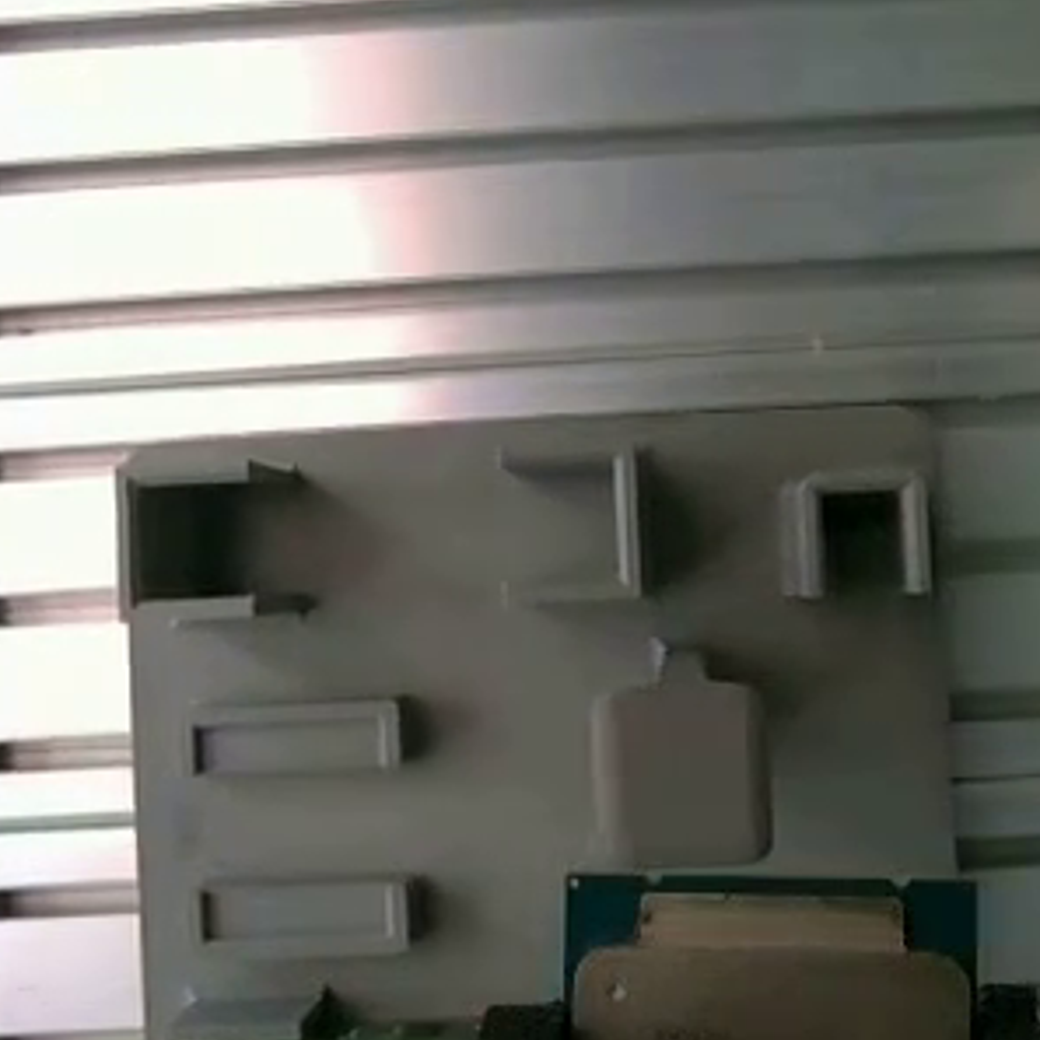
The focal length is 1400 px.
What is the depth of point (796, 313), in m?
0.38
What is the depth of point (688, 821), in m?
0.23
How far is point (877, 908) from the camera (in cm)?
16.3
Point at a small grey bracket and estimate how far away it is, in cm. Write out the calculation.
Location: (856, 523)
Edge pixels: (782, 534), (929, 534)
Span in the image = 929 - 782 = 147 px
Real span ~ 3.6 cm
Depth = focal length * real span / span in the image = 1400 * 3.6 / 147 = 34.3 cm
